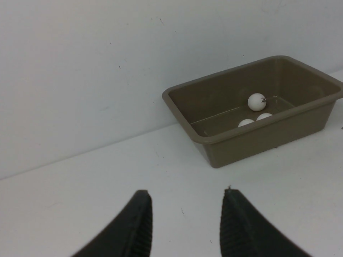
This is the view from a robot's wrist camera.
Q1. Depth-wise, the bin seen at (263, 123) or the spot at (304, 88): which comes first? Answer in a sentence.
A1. The bin seen at (263, 123) is in front.

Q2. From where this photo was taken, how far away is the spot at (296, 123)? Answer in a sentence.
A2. It's 57.0 centimetres away.

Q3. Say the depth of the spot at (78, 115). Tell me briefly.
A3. Around 65.5 centimetres.

